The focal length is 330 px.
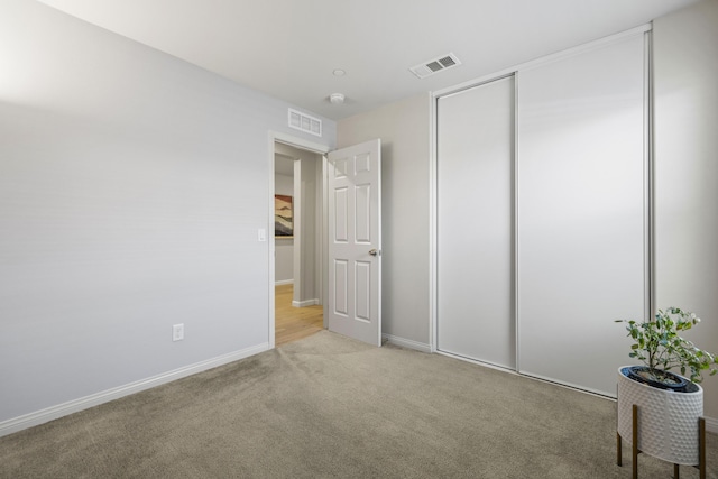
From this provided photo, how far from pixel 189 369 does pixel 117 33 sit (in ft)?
8.17

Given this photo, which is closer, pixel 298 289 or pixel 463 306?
pixel 463 306

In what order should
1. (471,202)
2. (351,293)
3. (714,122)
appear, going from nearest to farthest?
(714,122) < (471,202) < (351,293)

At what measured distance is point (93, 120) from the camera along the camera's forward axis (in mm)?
2143

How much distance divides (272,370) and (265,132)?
7.08 feet

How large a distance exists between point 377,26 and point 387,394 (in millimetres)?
2497

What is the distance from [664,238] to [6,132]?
392 centimetres

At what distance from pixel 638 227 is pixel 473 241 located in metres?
1.12

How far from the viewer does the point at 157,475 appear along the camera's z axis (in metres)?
1.53

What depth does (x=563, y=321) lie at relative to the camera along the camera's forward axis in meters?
2.41

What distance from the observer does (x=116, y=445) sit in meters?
1.74

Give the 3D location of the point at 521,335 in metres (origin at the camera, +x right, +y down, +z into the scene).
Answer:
(1.30, 0.77, 2.61)

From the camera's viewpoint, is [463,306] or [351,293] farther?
[351,293]

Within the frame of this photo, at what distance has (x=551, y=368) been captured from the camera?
8.09 feet

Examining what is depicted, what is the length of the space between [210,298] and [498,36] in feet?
9.70

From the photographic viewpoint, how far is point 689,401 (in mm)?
1337

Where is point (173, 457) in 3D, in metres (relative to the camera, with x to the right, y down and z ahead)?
(-0.94, 1.10, 1.65)

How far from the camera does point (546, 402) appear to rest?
2.19 m

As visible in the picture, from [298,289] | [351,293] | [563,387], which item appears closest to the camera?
[563,387]

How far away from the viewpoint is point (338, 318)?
369cm

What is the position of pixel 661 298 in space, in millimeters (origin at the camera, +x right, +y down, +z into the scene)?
(1884, 371, 2027)

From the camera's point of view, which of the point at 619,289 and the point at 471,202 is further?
the point at 471,202

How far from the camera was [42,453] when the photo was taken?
1.67m
